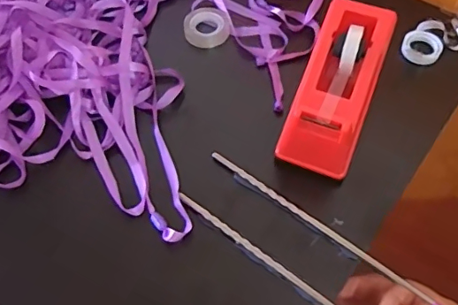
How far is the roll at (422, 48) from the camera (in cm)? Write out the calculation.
Opposite edges: (400, 48), (443, 48)
Physical span ≈ 4.3 cm
Span in the image = 443 − 400 = 43 px
Focal length ≈ 510 px
Distance from the camera = focal length × physical span ÷ span in the image = 510 × 4.3 ÷ 43 = 51.0 cm
